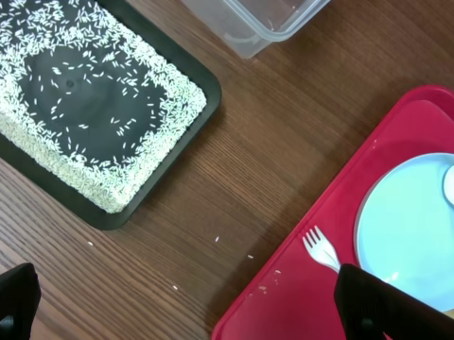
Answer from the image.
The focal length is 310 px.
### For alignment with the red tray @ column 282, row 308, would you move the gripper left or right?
right

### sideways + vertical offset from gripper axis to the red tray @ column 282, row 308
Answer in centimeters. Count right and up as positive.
10.8, -22.8

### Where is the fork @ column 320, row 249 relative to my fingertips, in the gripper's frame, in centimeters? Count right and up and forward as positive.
15.0, -16.3, 20.4

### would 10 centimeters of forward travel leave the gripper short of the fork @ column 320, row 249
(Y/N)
Y

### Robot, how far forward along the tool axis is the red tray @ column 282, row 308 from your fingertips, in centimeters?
17.8

